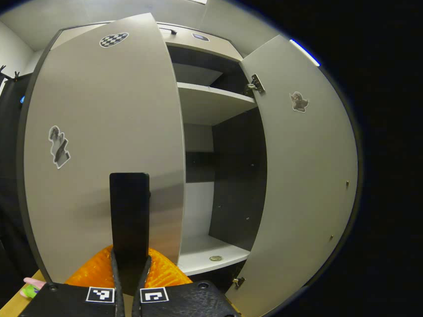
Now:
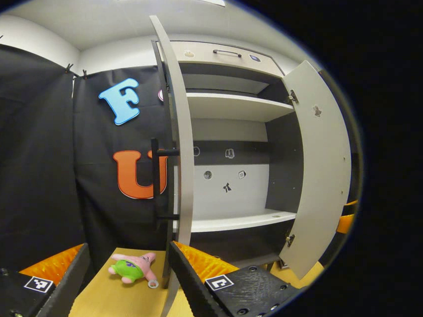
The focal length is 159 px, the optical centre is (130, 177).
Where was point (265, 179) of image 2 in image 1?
[209, 203]
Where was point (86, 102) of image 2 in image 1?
[9, 107]
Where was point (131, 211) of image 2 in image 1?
hidden
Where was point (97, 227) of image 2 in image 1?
[17, 247]
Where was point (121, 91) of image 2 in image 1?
hidden
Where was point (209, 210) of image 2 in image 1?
hidden
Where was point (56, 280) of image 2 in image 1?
on the gripper
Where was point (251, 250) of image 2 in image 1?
hidden
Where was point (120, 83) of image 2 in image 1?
hidden
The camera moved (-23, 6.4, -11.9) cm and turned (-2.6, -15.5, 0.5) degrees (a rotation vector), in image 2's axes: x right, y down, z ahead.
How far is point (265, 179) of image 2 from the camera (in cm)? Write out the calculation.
Same point in image 1: (209, 203)
Lens distortion: too large to triangulate
Depth by eye ≈ 56.2 cm
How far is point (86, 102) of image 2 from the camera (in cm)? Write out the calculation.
Same point in image 1: (9, 107)
Lens distortion: too large to triangulate
Depth by eye ≈ 87.8 cm
